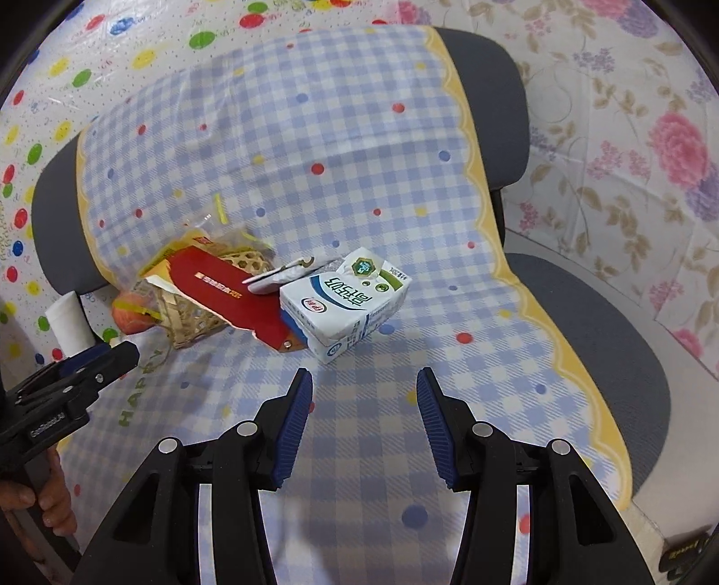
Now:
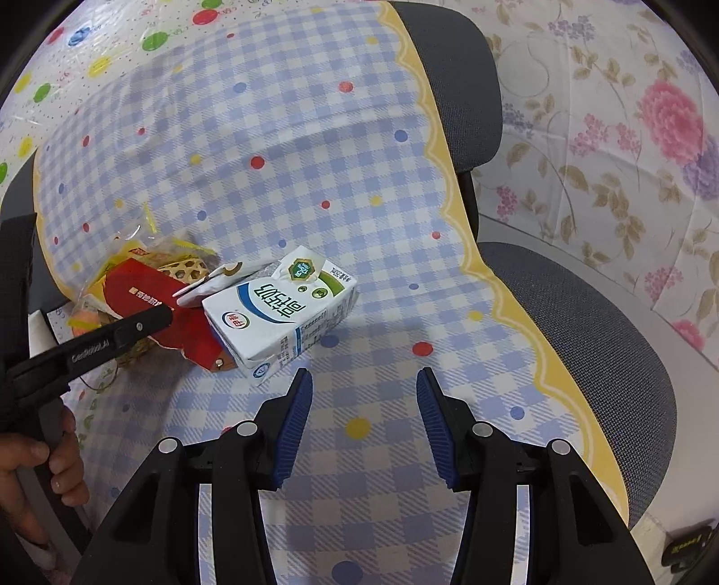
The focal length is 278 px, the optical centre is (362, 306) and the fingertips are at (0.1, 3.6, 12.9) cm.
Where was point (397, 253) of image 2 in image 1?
[438, 258]
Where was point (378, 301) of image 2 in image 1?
[423, 298]
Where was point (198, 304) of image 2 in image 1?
[272, 291]
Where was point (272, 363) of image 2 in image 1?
[343, 344]
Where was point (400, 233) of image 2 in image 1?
[441, 241]
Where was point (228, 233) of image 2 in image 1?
[284, 230]
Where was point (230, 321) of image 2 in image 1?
[309, 306]
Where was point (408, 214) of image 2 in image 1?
[448, 225]
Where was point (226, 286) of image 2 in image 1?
[300, 277]
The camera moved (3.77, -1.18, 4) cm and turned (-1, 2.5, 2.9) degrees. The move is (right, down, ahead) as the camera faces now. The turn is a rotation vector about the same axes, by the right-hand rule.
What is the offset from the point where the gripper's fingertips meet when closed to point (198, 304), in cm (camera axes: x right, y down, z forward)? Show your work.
Same point in image 1: (272, 291)
Lens distortion: too large to triangulate
Depth by eye ≈ 20.4 cm
Right of the camera ≈ -13.8 cm
Down from the camera ≈ -0.2 cm
From the fingertips = (right, down, depth) − fingertips = (-13.8, -0.2, 20.4) − (0.1, 3.6, 12.9) = (-13.9, -3.8, 7.5) cm
Is that point where the fingertips would close? no
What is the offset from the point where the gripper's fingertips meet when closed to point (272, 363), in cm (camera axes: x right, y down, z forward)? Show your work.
Same point in image 1: (343, 344)
Lens distortion: small
Without the rotation = (343, 344) rotated by (1, -2.5, -2.9) degrees = (333, 340)
Disparity in x = 333 − 272 = 61 px
Pixels from centre = 333 − 362 = -29 px
Depth = (focal length × move right − pixels from centre × move ahead) ÷ disparity = (278 × 3.77 − (-29) × 4) ÷ 61 = (1048.06 − (-116)) ÷ 61 = 1164.06 ÷ 61 = 19.1 cm
Right of the camera ≈ -6.5 cm
Down from the camera ≈ 4.1 cm
From the fingertips = (right, down, depth) − fingertips = (-6.5, 4.1, 19.1) − (0.1, 3.6, 12.9) = (-6.6, 0.5, 6.2) cm
Is that point where the fingertips would close? no
